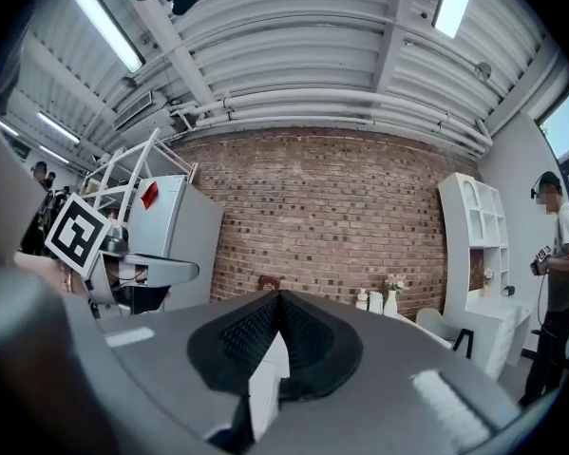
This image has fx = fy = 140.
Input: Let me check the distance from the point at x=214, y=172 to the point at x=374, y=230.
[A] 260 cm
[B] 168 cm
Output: B
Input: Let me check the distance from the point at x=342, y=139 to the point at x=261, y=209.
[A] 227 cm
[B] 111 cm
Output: B
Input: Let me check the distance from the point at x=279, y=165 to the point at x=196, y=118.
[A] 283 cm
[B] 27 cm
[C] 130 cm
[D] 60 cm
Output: C
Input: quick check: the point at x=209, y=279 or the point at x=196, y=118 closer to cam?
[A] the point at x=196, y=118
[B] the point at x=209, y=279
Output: B
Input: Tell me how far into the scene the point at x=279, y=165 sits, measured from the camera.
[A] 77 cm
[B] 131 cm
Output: B
